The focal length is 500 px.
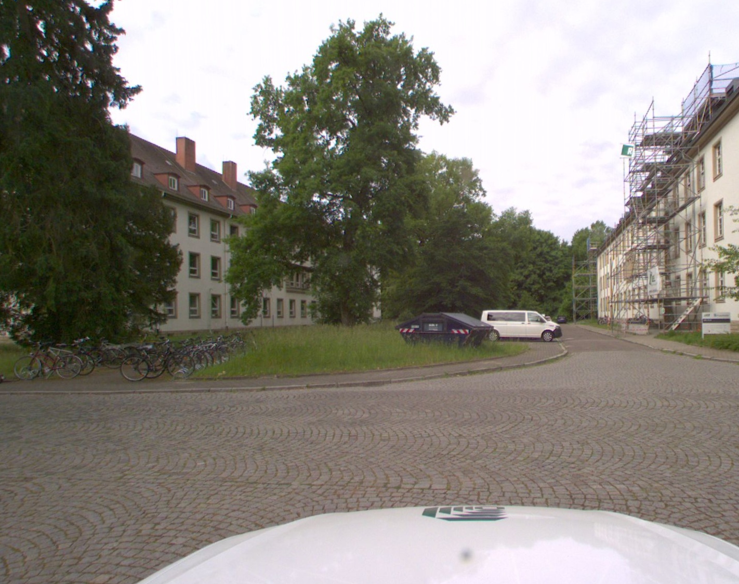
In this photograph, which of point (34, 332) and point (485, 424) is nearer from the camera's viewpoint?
point (485, 424)

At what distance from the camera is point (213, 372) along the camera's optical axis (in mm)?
15098

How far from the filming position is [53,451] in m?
6.92

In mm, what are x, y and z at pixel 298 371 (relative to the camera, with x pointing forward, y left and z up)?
(15007, 1896, -2284)

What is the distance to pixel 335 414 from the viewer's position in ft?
26.3

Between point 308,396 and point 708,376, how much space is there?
9.20m

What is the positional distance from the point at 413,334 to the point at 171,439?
43.3 feet

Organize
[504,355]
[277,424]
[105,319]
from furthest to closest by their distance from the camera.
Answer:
[105,319]
[504,355]
[277,424]

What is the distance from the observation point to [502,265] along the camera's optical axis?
188 feet

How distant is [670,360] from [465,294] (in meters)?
34.7

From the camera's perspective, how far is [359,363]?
15.8 metres

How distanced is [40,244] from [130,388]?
1086cm

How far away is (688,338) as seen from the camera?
866 inches

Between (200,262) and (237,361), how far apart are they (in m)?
34.6

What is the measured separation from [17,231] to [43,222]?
1313 millimetres

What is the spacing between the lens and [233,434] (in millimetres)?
7110

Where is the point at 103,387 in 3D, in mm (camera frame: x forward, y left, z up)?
(14343, 6655, -2477)

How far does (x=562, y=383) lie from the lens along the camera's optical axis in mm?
10627

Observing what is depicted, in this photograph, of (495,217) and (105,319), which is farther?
(495,217)

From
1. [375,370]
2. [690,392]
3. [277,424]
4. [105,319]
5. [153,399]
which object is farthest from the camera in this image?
[105,319]

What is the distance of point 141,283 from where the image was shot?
87.6 ft

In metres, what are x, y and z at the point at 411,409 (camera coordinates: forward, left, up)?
(8.12, -0.73, -1.88)

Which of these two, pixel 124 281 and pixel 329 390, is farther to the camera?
pixel 124 281
